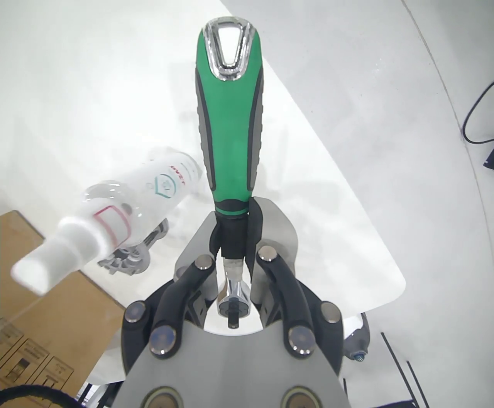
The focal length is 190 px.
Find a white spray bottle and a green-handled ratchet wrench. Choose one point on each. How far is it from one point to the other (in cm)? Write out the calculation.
White spray bottle: at (127, 217), depth ≈ 9.2 cm
Green-handled ratchet wrench: at (229, 115), depth ≈ 7.4 cm
Offset across the image ≈ 6.7 cm
Depth offset = 9.2 − 7.4 = 1.8 cm
Total distance = √(offset across the image² + depth offset²) = √(6.7² + 1.8²) = 6.9 cm
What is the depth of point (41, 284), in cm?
6.4
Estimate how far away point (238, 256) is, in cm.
12.7
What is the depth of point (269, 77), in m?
0.139
